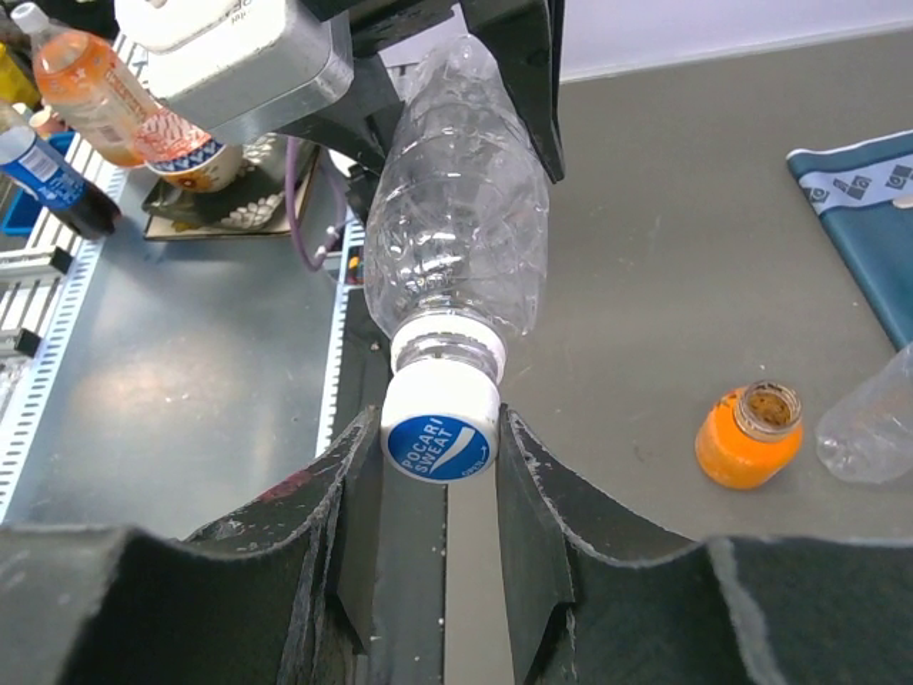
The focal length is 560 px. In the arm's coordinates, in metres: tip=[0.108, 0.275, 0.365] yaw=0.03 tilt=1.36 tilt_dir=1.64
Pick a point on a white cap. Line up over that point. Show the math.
White cap: at (441, 435)
Going straight down, the gripper lands at: (442, 423)
Gap right in the image ≈ 0.004 m
Gap up in the image ≈ -0.010 m
Image right, in the arm's axes = (cos(yaw), sin(yaw)) = (cos(0.03), sin(0.03)) = (1.000, 0.030)
Image up, in the arm's axes = (-sin(yaw), cos(yaw)) = (-0.030, 1.000)
Move = gap right * image right + gap up * image up = 0.004 * (1.000, 0.030) + (-0.010) * (-0.030, 1.000) = (0.004, -0.010) m
New position = tip + move = (0.108, 0.275) + (0.004, -0.010) = (0.112, 0.265) m
Distance to move = sqrt(0.004^2 + (-0.010)^2) = 0.011 m
Lined up before the move (within 0.02 m)? 0.011 < 0.02, so yes
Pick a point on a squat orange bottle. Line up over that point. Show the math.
Squat orange bottle: at (745, 435)
Going straight down, the gripper lands at: (442, 423)
Gap right in the image ≈ 0.166 m
Gap up in the image ≈ 0.073 m (as if seen from straight overhead; perspective puts the point's pixel below the landing spot)
Image right, in the arm's axes = (cos(yaw), sin(yaw)) = (cos(0.03), sin(0.03)) = (1.000, 0.030)
Image up, in the arm's axes = (-sin(yaw), cos(yaw)) = (-0.030, 1.000)
Move = gap right * image right + gap up * image up = 0.166 * (1.000, 0.030) + 0.073 * (-0.030, 1.000) = (0.164, 0.078) m
New position = tip + move = (0.108, 0.275) + (0.164, 0.078) = (0.272, 0.353) m
Distance to move = sqrt(0.164^2 + 0.078^2) = 0.182 m
Lined up before the move (within 0.02 m)? 0.182 >= 0.02, so no
